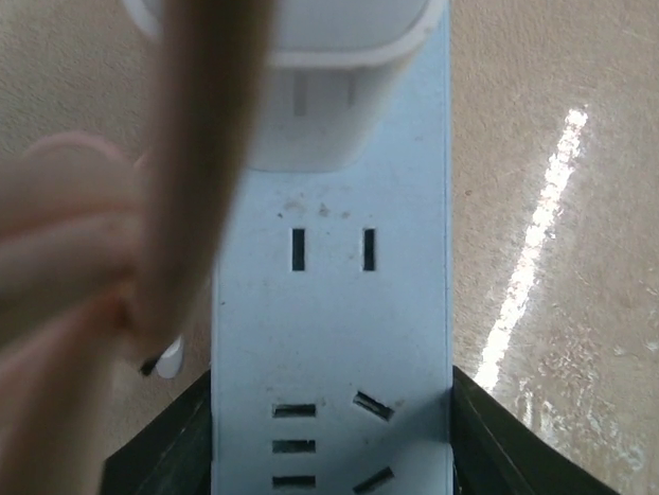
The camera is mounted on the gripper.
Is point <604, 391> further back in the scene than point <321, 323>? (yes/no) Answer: Yes.
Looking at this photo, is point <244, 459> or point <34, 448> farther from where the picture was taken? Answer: Point <34, 448>.
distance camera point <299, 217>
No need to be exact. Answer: About 8 centimetres.
